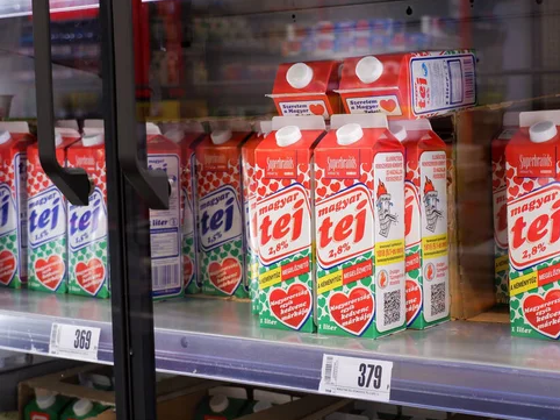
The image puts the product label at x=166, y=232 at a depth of 1.67 metres.
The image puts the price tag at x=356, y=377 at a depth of 1.36 metres.
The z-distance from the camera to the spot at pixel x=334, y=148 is 1.40 metres.
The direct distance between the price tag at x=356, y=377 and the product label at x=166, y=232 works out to 0.41 metres.
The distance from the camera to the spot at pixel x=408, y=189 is 1.43 metres.
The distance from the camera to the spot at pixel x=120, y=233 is 1.53 metres.
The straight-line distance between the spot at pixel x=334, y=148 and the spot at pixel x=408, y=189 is 0.10 metres.
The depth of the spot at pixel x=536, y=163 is 1.38 metres.
